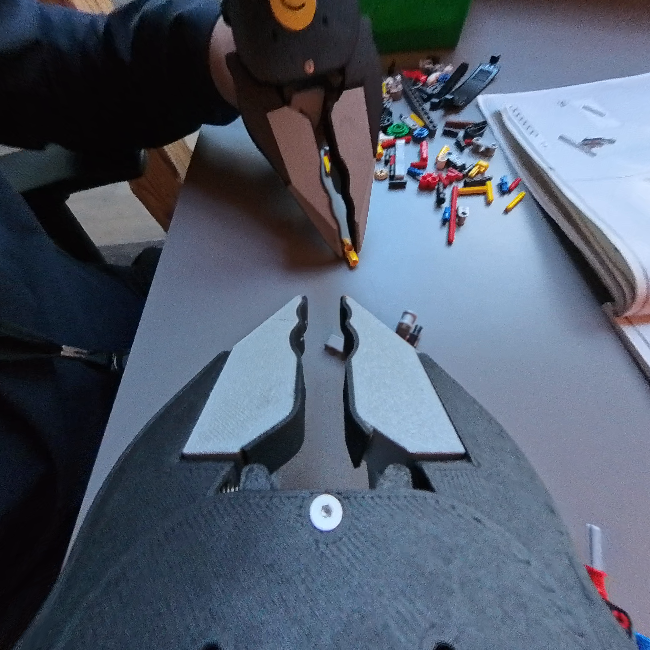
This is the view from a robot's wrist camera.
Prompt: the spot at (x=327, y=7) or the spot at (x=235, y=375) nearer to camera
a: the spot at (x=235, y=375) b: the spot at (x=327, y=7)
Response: a

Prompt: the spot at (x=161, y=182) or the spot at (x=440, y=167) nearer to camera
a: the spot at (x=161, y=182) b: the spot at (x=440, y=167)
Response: b

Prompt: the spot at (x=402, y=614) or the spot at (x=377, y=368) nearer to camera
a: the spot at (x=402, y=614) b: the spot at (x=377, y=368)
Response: a

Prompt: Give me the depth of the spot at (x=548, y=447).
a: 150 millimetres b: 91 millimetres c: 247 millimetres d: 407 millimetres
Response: a

